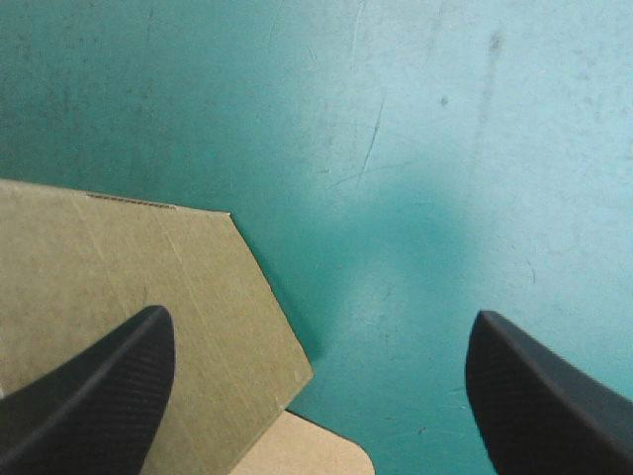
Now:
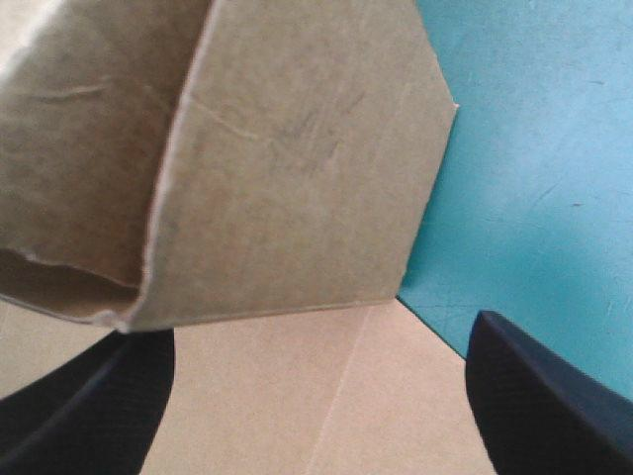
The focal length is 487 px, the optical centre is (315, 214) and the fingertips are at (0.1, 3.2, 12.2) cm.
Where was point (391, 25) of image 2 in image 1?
[122, 232]
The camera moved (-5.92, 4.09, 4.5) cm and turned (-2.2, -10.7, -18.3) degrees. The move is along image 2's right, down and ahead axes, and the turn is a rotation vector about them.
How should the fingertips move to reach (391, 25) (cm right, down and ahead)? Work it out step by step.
Match in image 1: (122, 232)
Lens distortion: small
With the camera's turn undone = (122, 232) rotated by (2.2, 10.7, 18.3) degrees = (226, 169)
Shift in x = 226 - 391 = -165 px
Pixels from centre = 226 - 315 = -89 px
Depth = (focal length * move right - pixels from centre * move ahead) / shift = (487 * (-5.92) - (-89) * 4.5) / (-165) = (-2883.04 - (-400.5)) / (-165) = -2482.54 / (-165) = 15.0 cm
Right of the camera = (x - centre x) * depth / focal length = (391 - 315) * 15.0 / 487 = 2.3 cm
Down from the camera = (y - centre y) * depth / focal length = (25 - 214) * 15.0 / 487 = -5.8 cm
From the fingertips = (right, down, depth) - fingertips = (2.3, -5.8, 15.0) - (0.1, 3.2, 12.2) = (2.2, -9.0, 2.8) cm
Would closing now pinch that exact spot? no
